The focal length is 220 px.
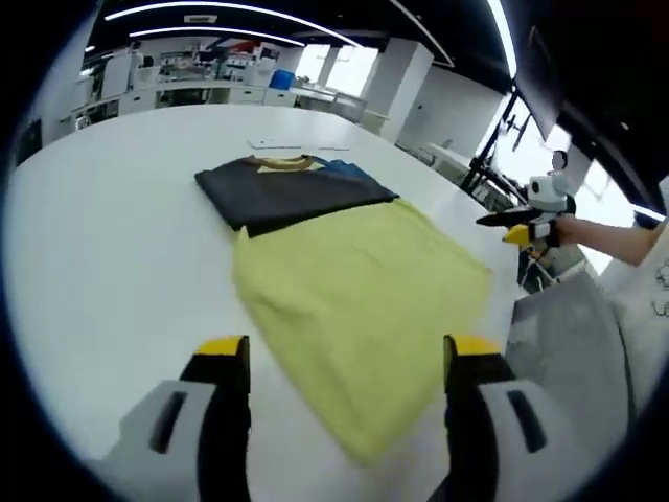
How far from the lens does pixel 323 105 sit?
2653 millimetres

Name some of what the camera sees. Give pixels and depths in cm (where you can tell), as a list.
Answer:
- broad white table (106, 263)
- flat yellow-green rectangular sheet (361, 303): 20.8 cm
- thin white strip (287, 144): 48.6 cm

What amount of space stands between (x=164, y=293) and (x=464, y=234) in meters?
0.53

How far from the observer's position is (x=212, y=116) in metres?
0.54

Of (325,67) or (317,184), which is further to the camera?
(325,67)

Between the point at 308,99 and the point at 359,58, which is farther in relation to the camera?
the point at 359,58

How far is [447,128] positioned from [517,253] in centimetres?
485.5

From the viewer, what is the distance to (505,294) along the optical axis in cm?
32.3

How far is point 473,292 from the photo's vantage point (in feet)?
0.95

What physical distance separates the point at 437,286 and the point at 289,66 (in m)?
8.16

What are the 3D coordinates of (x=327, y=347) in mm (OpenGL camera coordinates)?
(-13, -82, -162)

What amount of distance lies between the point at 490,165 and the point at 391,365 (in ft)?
3.16

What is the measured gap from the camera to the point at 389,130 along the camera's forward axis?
4138 millimetres

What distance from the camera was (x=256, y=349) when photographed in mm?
142

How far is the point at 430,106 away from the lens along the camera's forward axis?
4.20 metres

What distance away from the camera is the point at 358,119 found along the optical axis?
2543 mm

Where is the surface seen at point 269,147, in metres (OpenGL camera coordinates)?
(-0.168, 0.218, -0.441)

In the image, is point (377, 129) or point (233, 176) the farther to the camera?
point (377, 129)
